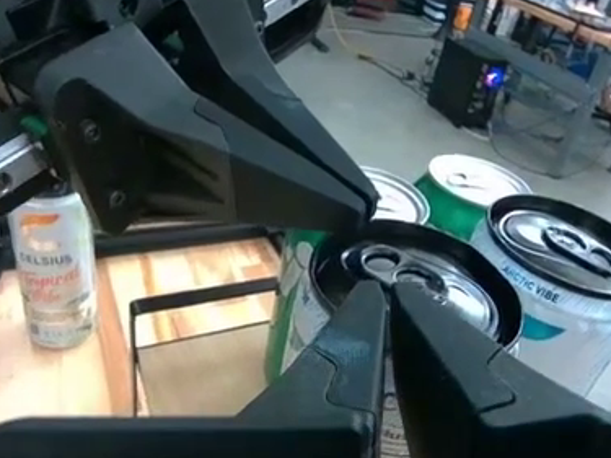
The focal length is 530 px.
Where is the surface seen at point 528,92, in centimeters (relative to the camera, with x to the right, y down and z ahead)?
(149.2, -91.5, 341.5)

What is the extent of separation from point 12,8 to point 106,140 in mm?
39

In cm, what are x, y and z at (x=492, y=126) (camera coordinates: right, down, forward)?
(122.3, -67.0, 336.0)

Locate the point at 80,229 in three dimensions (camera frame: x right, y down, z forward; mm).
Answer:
(-171, 0, 418)

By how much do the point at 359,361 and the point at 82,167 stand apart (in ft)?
0.326

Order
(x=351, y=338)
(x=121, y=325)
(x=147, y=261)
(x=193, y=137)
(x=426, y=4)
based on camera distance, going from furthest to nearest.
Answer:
(x=426, y=4)
(x=147, y=261)
(x=121, y=325)
(x=193, y=137)
(x=351, y=338)

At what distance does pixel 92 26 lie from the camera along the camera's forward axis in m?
0.146

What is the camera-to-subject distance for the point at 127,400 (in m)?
0.443

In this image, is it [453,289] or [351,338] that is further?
[453,289]

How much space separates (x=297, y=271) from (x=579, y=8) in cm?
329.3

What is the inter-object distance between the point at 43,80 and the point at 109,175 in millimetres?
32

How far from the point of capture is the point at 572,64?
3129mm

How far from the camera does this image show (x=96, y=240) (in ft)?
1.898

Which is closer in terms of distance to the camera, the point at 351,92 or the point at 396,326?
the point at 396,326

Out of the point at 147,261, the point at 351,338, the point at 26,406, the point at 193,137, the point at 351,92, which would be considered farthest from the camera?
the point at 351,92

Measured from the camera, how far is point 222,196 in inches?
5.72

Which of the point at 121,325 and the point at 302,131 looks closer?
the point at 302,131

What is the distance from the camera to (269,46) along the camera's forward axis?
21.9 cm

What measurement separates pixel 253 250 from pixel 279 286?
0.385m

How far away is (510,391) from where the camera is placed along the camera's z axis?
62 mm

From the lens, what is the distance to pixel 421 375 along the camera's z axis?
0.261 ft

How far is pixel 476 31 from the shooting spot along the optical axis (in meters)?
3.475

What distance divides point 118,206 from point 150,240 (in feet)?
1.500
